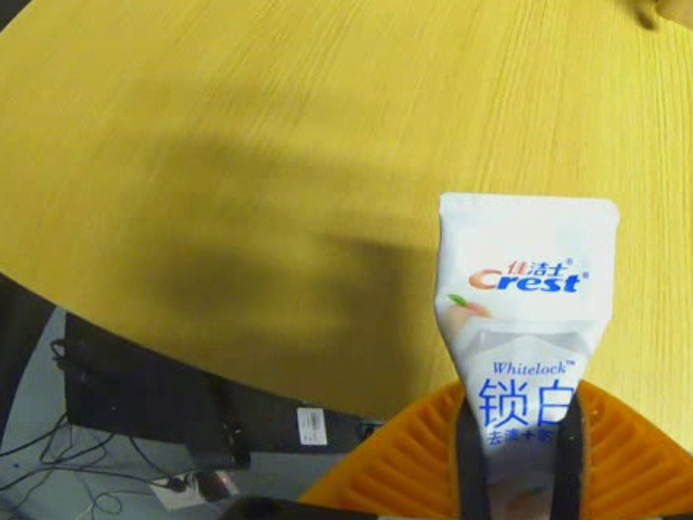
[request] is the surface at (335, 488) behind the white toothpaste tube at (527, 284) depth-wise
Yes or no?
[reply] no
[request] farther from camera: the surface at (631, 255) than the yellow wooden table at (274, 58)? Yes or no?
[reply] no
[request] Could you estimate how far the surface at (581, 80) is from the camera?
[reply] about 303 mm
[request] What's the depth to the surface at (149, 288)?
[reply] about 277 mm
